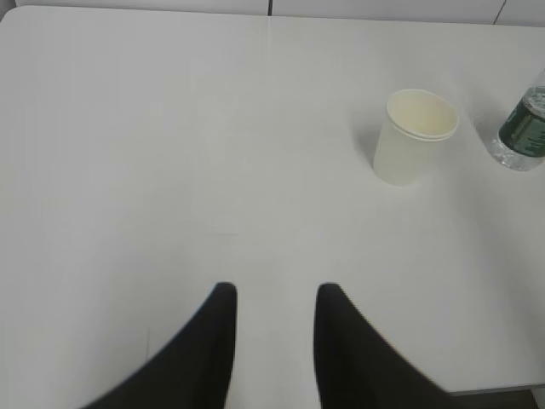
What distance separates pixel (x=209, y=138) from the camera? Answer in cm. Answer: Approx. 48.8 cm.
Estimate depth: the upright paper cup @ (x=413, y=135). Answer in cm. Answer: Approx. 41.2 cm.
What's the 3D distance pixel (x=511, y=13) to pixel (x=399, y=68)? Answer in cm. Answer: Approx. 27.7 cm.
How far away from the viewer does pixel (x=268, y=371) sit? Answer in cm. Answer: Approx. 32.8 cm.
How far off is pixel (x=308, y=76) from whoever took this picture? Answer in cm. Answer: Approx. 58.7 cm.
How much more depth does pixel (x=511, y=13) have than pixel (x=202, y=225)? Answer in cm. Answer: Approx. 31.7 cm.
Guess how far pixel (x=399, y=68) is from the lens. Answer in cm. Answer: Approx. 62.1 cm.
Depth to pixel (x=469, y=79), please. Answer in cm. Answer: Approx. 62.1 cm.
